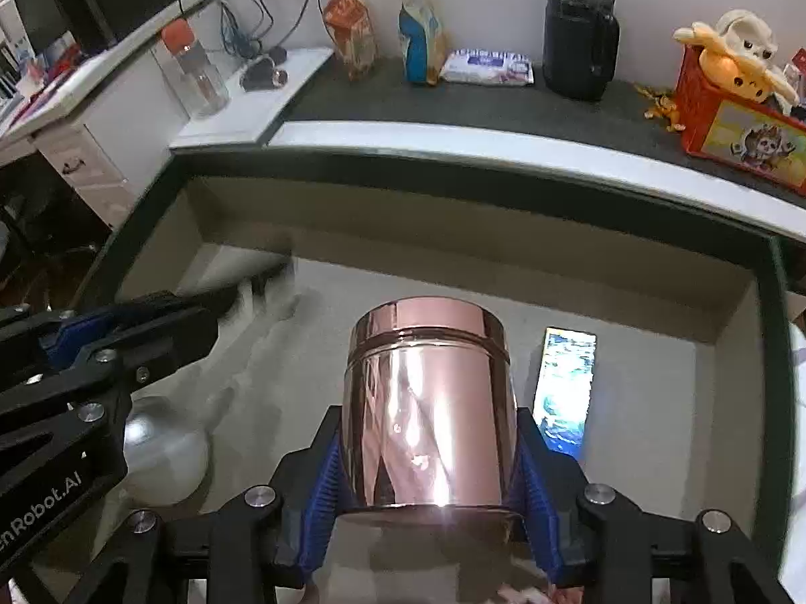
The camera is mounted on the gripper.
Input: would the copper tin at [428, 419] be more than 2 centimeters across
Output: Yes.
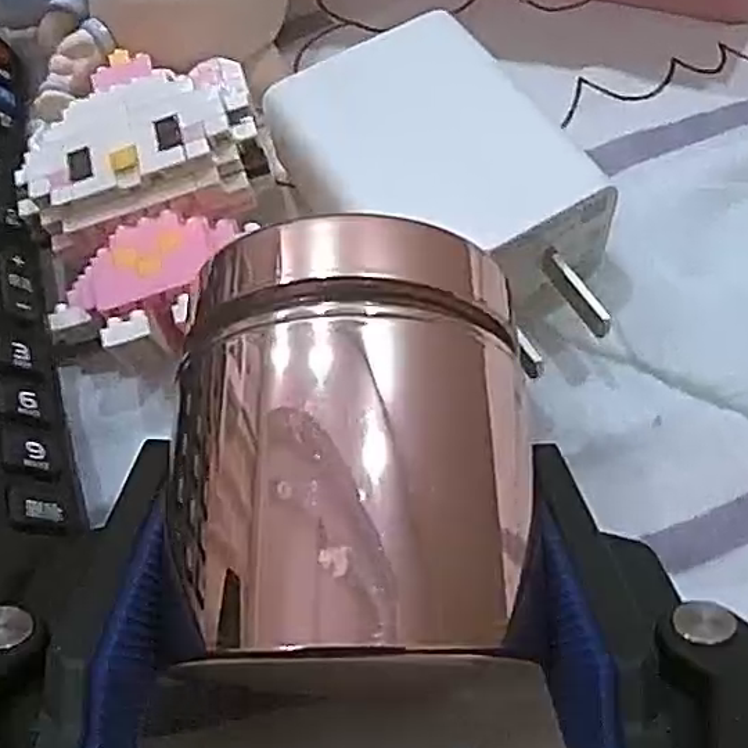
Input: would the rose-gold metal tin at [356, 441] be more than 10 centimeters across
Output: No.
